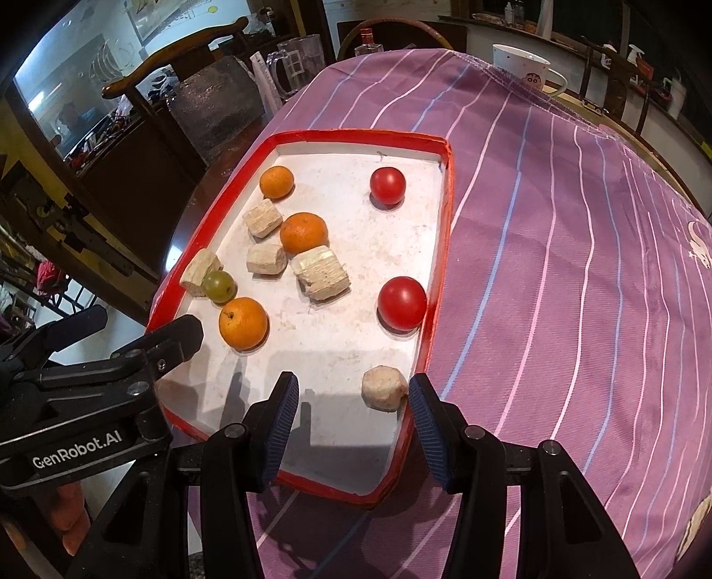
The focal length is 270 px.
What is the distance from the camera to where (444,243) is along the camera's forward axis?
16.9 cm

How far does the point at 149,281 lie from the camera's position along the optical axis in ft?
3.363

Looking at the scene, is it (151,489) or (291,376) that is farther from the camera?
(291,376)

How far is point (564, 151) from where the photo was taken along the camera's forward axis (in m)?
0.239

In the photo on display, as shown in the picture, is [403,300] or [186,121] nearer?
[403,300]

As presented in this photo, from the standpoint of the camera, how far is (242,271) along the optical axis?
8.55 inches

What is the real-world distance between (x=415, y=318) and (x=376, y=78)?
0.356 m

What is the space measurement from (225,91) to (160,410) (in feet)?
2.311

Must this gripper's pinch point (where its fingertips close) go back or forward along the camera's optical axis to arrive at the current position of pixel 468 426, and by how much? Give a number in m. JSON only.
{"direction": "back", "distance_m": 0.053}

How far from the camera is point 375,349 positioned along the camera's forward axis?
0.173m

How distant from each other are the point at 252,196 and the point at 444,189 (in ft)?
0.635

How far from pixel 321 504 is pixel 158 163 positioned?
1.127 m

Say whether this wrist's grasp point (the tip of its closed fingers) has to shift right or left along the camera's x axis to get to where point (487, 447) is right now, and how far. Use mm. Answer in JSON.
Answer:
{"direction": "right", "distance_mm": 38}

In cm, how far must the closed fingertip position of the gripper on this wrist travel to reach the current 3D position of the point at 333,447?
5.4

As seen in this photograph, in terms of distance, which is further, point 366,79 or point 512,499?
point 366,79

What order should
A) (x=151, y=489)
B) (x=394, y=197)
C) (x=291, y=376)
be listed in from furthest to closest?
(x=394, y=197)
(x=291, y=376)
(x=151, y=489)

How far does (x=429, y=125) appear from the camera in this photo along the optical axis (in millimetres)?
254

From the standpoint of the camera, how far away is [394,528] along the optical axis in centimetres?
12.3

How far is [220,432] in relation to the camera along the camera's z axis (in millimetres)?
72

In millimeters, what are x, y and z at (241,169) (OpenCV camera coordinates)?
(-116, -143, 243)

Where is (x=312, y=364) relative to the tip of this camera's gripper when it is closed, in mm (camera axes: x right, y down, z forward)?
(-27, 1, 45)

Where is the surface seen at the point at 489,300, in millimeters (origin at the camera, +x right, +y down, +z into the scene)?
(96, -4, 175)

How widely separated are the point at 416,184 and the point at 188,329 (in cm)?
22.0

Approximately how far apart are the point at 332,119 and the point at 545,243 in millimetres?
281

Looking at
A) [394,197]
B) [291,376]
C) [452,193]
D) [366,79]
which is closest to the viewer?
[291,376]

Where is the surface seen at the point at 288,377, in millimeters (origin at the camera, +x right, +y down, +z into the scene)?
(-27, 30, 110)

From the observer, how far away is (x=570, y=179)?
0.216 meters
